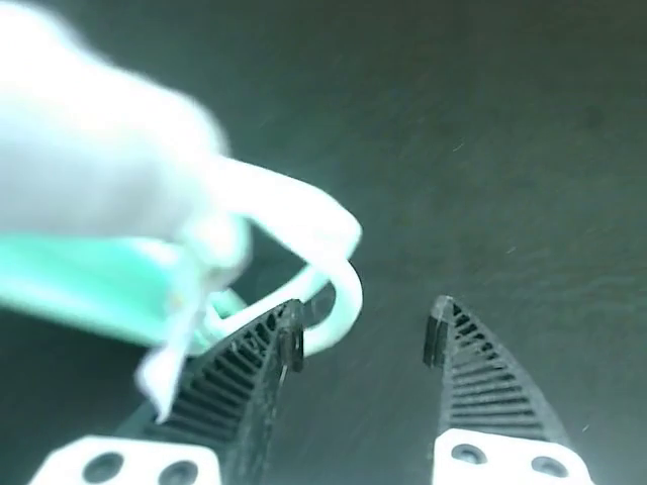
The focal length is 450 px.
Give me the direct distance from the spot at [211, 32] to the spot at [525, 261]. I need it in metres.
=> 0.202 m
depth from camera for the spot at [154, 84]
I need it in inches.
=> 9.3 in
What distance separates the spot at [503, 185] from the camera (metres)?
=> 0.228 m
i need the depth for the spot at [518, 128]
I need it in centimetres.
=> 24.0 cm
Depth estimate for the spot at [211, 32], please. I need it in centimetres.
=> 24.9 cm
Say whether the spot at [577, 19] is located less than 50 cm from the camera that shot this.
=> yes
